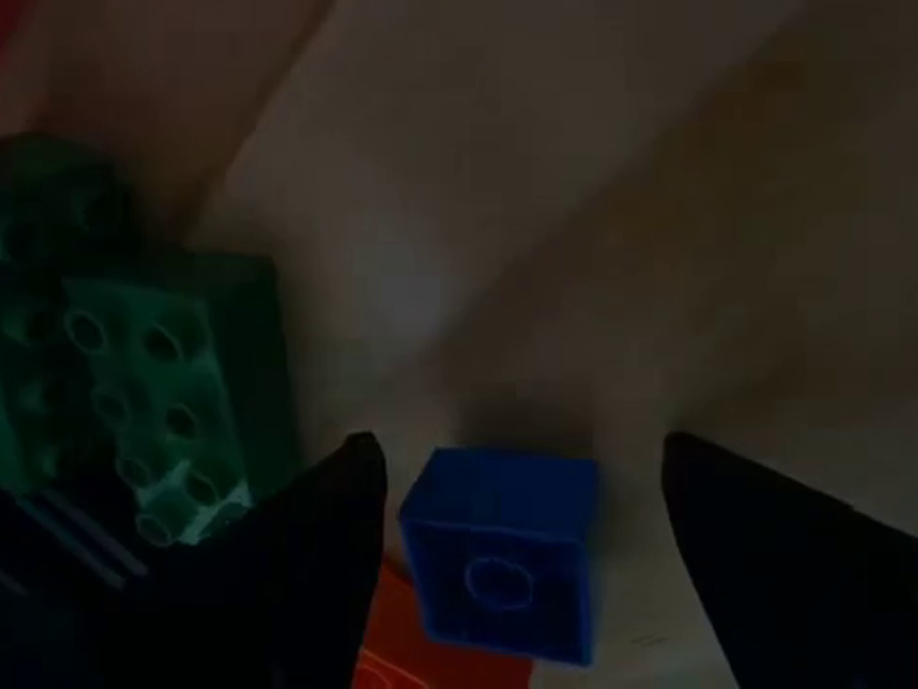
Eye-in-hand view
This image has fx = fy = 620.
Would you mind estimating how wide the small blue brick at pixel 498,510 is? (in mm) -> ~34 mm.
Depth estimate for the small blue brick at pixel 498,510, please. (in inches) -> ~4.4 in.
